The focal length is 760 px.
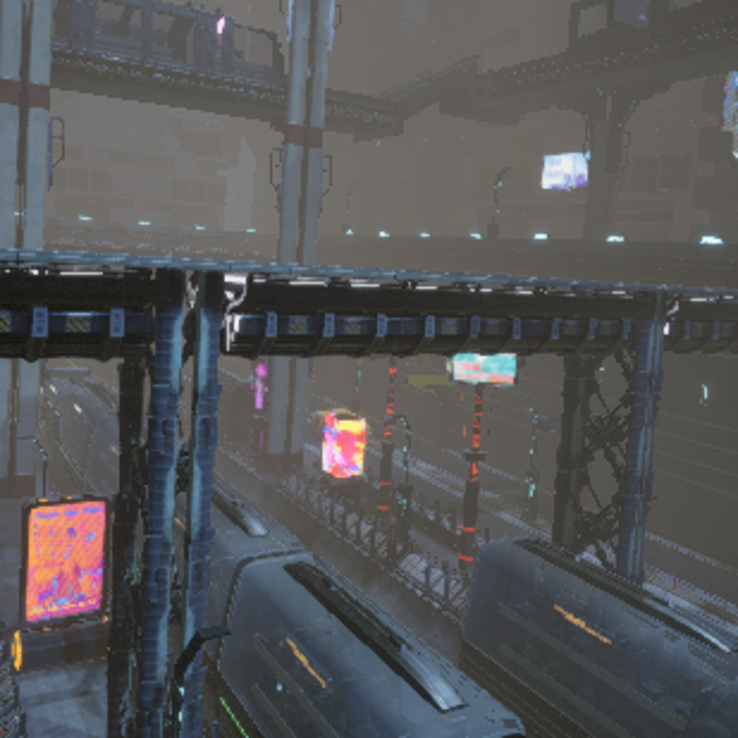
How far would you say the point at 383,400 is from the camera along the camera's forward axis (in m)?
58.9

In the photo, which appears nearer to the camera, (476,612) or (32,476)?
(476,612)

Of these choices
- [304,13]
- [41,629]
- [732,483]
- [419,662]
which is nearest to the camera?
[419,662]

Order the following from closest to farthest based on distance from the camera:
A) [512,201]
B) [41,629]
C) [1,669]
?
1. [1,669]
2. [41,629]
3. [512,201]

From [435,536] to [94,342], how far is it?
77.1 ft

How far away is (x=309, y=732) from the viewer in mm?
16935

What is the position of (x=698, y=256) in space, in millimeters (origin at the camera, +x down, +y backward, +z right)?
(-5403, -35699, 15392)

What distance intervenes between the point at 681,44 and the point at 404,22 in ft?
153

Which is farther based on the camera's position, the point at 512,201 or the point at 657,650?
the point at 512,201

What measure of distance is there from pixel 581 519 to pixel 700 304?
7451mm

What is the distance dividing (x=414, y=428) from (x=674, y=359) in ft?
74.1

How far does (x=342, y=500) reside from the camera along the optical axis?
3824 centimetres

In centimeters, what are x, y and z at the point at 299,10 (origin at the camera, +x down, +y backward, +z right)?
(-1908, -3901, -370)

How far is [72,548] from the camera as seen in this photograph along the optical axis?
31.2 meters

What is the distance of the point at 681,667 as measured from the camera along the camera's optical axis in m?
18.1

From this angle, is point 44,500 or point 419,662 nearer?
point 419,662

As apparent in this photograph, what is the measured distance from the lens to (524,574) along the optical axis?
22.7 metres

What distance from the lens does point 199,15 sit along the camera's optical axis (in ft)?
123

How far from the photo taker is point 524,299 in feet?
62.4

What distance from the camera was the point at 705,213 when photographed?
176 ft

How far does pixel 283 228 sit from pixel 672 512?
24.1m

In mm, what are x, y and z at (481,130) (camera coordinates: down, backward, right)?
(-24740, -76749, 11429)

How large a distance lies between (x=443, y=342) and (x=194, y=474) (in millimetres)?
6711
